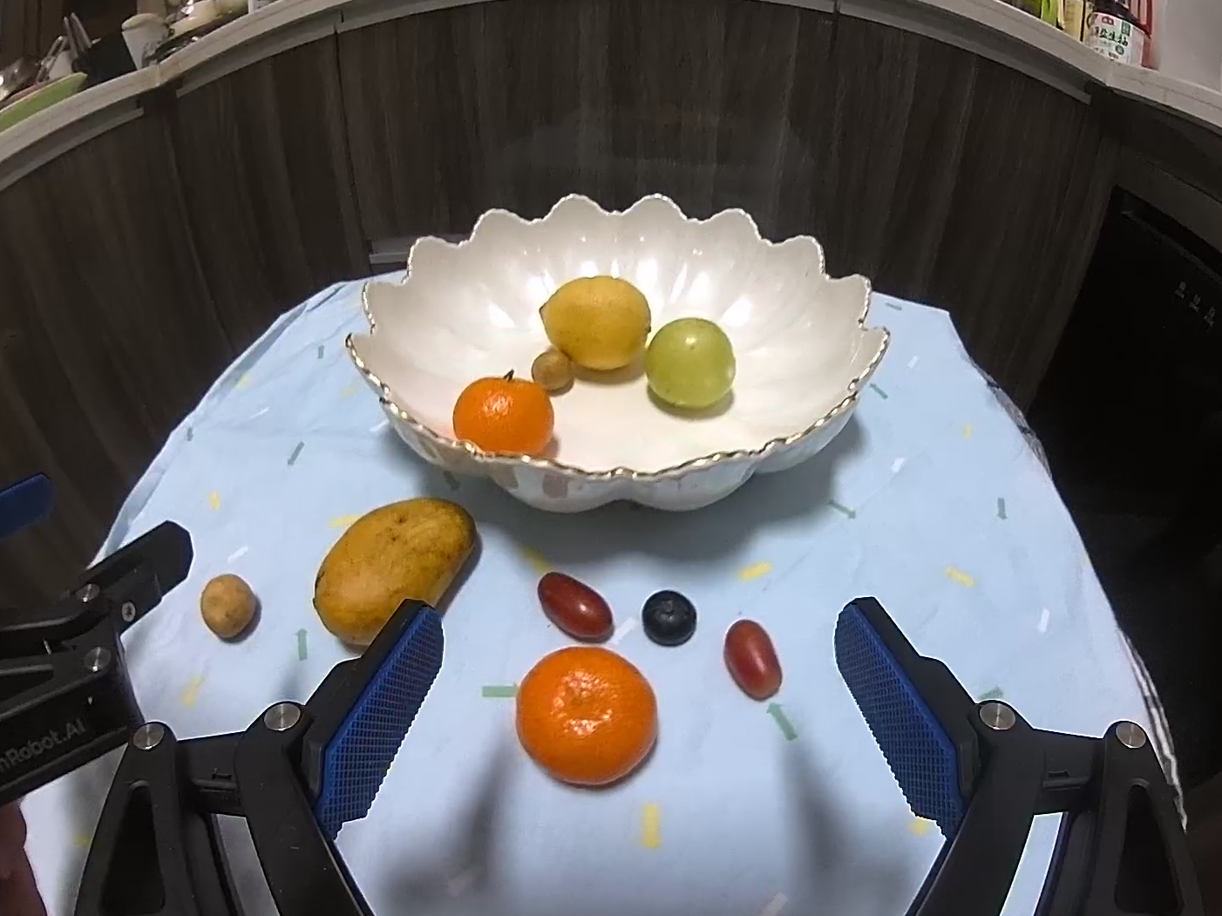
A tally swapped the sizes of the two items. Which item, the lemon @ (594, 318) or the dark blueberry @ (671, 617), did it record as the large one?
the dark blueberry

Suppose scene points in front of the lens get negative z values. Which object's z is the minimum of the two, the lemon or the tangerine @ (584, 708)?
the lemon

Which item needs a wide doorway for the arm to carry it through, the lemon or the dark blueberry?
the lemon

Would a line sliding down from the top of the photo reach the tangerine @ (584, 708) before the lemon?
no

